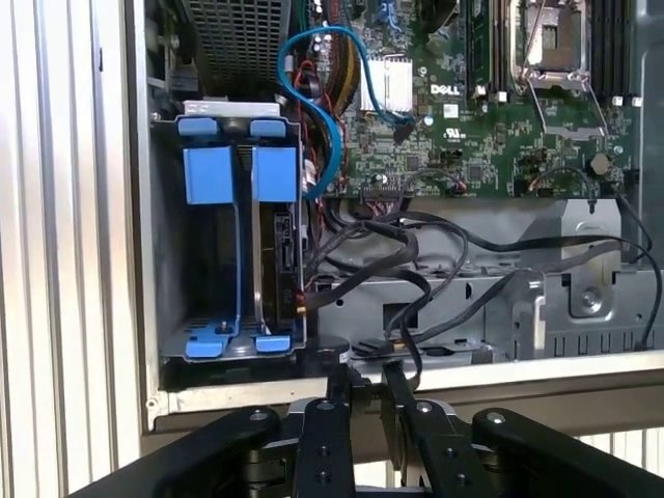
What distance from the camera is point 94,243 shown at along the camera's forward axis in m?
0.329

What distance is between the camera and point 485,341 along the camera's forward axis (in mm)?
278

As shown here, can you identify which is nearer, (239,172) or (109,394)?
(239,172)

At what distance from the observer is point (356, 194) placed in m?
0.342

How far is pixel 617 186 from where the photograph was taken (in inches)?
15.18

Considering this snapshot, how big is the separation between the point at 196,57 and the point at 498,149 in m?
0.263

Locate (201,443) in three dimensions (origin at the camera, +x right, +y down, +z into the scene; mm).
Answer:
(-32, 46, 100)

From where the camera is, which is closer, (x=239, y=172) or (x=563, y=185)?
(x=239, y=172)

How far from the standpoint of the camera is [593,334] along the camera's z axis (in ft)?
0.964

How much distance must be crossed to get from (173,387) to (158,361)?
0.044 feet

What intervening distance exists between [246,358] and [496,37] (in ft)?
1.075

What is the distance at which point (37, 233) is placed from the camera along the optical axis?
319 millimetres

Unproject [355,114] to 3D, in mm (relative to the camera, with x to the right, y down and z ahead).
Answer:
(20, -115, 338)

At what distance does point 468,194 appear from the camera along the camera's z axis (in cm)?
36.1

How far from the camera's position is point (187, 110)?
7.46 inches

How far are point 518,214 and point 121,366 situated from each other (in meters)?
0.373

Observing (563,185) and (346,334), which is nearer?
(346,334)

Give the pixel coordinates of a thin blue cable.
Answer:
[334, 136]
